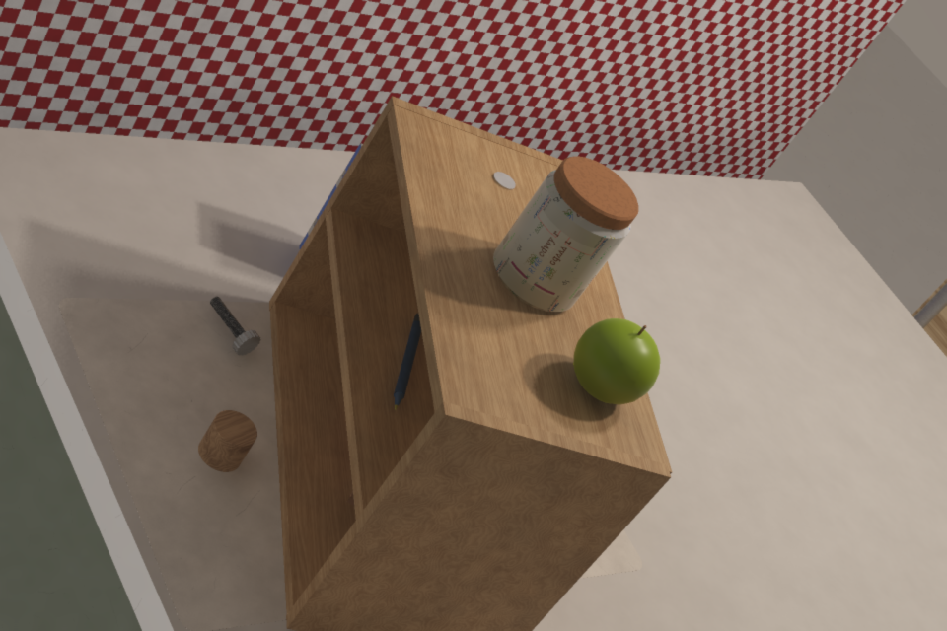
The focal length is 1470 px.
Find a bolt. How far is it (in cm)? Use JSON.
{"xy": [242, 336], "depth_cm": 147.8}
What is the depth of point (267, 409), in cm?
145.8
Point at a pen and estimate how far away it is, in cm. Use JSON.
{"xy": [407, 361], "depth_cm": 135.4}
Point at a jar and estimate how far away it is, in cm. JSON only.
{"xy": [565, 234], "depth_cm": 122.8}
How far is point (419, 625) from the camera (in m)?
1.30
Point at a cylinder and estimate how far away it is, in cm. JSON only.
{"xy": [227, 441], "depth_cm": 134.3}
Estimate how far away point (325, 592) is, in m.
1.25
